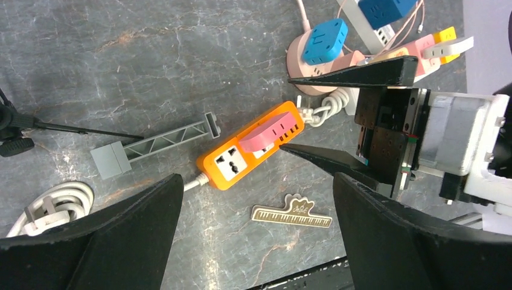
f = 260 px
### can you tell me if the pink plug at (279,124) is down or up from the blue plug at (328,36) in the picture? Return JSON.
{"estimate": "down"}

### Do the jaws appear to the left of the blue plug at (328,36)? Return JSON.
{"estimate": true}

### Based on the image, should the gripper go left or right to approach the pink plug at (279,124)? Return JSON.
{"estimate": "right"}

